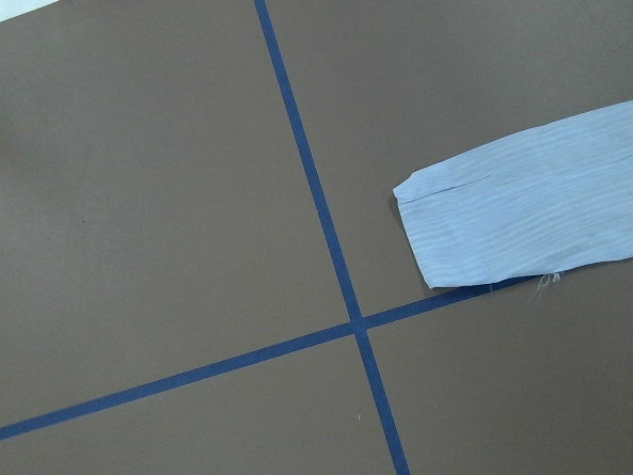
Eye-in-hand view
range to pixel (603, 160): 403 mm
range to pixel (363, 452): 375 mm
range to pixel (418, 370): 384 mm
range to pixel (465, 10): 450 mm
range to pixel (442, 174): 416 mm
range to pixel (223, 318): 410 mm
